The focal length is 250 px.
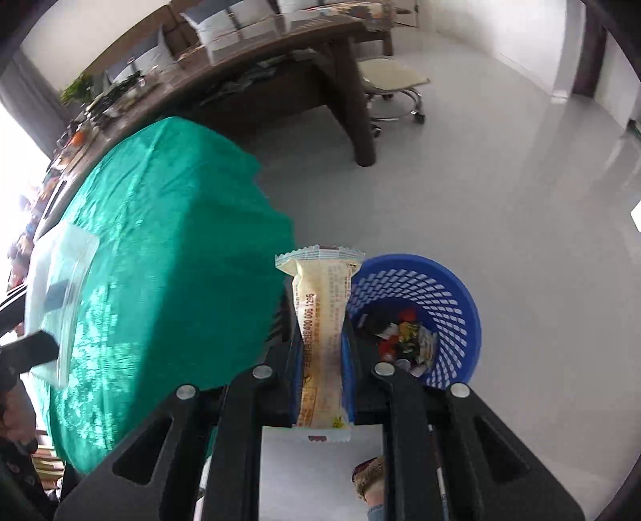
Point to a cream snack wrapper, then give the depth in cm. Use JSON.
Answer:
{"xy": [323, 321], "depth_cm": 10.6}

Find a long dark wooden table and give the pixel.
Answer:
[260,49]

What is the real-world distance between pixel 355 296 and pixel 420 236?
0.315 metres

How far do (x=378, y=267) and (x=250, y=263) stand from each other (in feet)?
0.715

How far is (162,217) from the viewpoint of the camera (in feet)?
0.718

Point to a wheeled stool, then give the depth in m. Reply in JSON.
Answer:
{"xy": [393, 84], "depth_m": 0.623}

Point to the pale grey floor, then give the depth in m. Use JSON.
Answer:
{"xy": [501, 180], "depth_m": 0.646}

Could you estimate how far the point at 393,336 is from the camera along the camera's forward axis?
0.490 meters

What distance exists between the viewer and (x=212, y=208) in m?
0.222

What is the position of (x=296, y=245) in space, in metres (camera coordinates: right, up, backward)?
(-0.065, 0.056, -0.698)

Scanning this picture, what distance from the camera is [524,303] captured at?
0.493 m

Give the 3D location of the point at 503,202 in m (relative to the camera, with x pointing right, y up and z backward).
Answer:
(0.594, 0.202, -0.614)

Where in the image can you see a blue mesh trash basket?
(453, 288)

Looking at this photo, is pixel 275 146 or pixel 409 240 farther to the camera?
pixel 275 146

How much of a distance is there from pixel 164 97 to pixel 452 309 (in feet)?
2.393

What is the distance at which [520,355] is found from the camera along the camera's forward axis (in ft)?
1.466

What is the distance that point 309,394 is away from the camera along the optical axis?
99 millimetres

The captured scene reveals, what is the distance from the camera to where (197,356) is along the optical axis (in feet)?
0.639

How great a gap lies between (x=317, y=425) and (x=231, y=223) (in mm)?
195

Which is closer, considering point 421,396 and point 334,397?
point 421,396

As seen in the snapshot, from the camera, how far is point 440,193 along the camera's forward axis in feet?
2.201

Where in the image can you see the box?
(60, 288)
